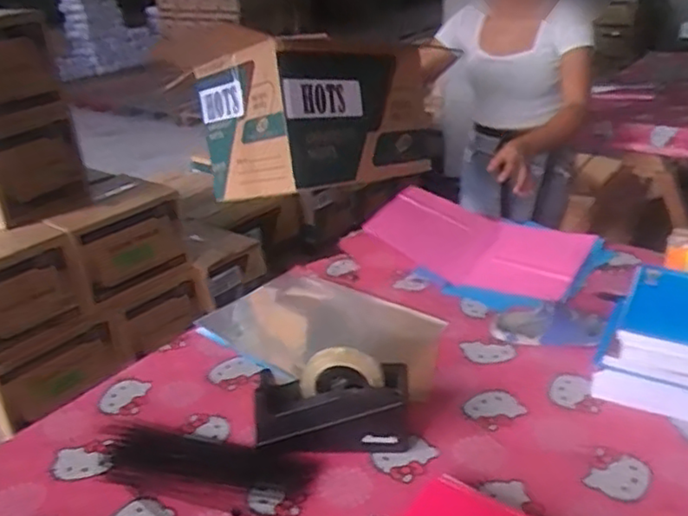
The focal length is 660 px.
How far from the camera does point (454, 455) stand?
85.6 cm

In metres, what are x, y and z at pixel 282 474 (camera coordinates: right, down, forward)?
(-0.080, 0.278, 0.846)

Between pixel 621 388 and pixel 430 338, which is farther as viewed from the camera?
pixel 430 338

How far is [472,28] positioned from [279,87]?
1.01 meters

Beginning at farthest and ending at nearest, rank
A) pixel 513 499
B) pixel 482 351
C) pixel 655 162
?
pixel 655 162 > pixel 482 351 > pixel 513 499

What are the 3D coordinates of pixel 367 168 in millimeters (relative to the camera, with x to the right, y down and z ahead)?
(56, -210, 1540)

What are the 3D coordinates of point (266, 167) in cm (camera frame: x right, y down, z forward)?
(-16.8, -19.6, 142.6)

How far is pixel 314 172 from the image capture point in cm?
145.0

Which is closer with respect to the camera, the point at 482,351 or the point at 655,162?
the point at 482,351

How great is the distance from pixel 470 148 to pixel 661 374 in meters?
1.35

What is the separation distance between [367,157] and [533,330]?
62.0 centimetres

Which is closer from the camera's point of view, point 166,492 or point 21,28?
point 166,492

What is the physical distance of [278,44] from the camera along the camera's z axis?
4.426 ft

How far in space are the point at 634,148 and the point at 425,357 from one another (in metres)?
1.56

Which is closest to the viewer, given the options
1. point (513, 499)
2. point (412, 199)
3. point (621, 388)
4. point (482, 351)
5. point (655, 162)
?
point (513, 499)

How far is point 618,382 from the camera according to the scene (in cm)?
91.3

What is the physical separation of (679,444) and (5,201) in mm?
2064

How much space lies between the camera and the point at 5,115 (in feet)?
6.95

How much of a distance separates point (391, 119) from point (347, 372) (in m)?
0.86

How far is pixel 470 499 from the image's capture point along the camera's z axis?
762 millimetres

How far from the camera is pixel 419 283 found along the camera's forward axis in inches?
50.84

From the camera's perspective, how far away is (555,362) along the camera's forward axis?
3.392 ft

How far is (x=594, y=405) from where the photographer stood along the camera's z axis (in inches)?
36.74
